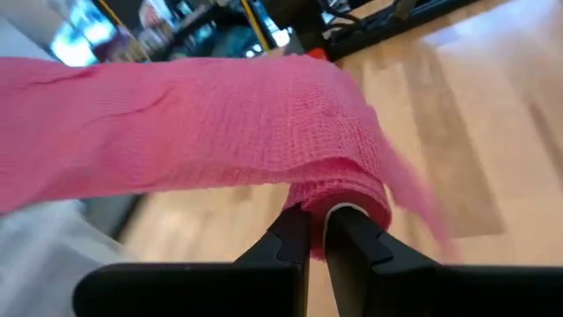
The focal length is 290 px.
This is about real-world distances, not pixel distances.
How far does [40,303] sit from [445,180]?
15.92 inches

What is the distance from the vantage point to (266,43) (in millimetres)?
498

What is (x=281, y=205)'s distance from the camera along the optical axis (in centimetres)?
36.6

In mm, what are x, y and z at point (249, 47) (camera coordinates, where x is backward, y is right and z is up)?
(-2646, -324, 1062)

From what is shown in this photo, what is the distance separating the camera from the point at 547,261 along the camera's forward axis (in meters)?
0.20

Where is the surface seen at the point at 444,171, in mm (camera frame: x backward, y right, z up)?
(-279, 159, -9)

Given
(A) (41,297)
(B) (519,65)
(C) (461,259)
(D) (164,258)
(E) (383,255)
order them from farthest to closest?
(D) (164,258) → (B) (519,65) → (A) (41,297) → (C) (461,259) → (E) (383,255)

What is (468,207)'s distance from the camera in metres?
0.25

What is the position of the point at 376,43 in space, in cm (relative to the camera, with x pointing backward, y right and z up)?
(-50.5, 16.4, 21.1)

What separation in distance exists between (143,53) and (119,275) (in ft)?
8.59

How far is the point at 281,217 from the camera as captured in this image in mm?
84

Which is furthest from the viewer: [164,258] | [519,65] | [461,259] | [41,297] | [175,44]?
[175,44]

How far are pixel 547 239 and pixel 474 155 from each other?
9.4 cm

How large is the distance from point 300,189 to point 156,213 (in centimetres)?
49.4

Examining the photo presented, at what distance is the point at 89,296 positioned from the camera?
0.04m

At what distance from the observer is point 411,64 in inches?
16.34

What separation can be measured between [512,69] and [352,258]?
0.37 meters

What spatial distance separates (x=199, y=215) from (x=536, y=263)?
397 millimetres

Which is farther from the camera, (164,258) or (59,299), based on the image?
(164,258)

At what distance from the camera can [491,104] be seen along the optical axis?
30.0cm

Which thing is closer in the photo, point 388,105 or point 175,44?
point 388,105

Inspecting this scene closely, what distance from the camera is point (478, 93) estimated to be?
31.9cm

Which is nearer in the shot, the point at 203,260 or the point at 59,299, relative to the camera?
the point at 59,299
